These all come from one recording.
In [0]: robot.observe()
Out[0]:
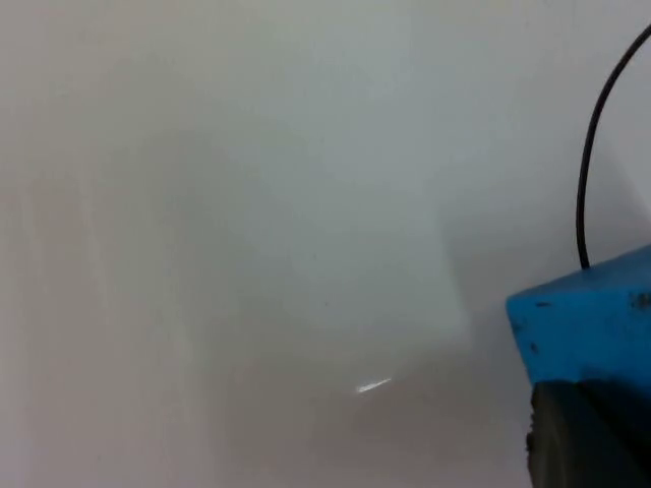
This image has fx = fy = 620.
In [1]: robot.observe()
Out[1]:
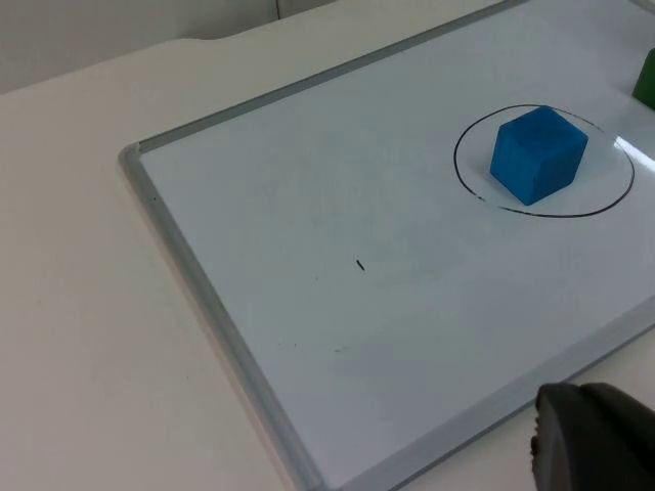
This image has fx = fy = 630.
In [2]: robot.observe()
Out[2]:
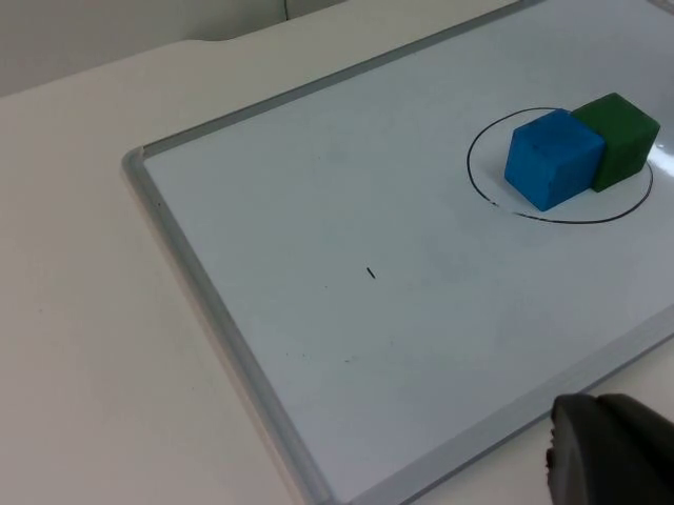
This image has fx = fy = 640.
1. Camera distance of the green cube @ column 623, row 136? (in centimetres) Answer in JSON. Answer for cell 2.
{"answer_cm": 49.0}
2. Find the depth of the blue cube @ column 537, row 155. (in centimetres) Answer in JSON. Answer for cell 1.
{"answer_cm": 47.9}
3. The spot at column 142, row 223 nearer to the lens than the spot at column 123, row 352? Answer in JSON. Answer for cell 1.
{"answer": false}
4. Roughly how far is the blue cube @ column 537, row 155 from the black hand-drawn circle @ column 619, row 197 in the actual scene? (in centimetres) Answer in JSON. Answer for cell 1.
{"answer_cm": 8.9}
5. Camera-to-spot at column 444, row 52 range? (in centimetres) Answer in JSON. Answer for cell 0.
{"answer_cm": 15.8}
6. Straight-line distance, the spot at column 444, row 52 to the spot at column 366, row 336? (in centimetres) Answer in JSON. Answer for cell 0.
{"answer_cm": 7.4}
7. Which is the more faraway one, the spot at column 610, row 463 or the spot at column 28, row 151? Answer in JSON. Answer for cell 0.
{"answer": "spot at column 28, row 151"}
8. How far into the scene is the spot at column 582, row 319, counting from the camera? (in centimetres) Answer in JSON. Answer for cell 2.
{"answer_cm": 44.6}
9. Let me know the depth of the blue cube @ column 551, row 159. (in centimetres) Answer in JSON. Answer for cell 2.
{"answer_cm": 47.9}
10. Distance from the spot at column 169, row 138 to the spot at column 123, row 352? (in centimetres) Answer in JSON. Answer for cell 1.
{"answer_cm": 23.5}
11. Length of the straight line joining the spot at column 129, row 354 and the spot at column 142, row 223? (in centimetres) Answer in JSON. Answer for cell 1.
{"answer_cm": 12.9}
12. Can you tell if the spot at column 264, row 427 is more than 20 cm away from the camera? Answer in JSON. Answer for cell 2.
{"answer": true}
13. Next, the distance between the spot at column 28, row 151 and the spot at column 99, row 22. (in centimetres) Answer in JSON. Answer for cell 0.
{"answer_cm": 3.4}
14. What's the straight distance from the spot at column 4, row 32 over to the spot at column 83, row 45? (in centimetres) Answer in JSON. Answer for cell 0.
{"answer_cm": 1.7}
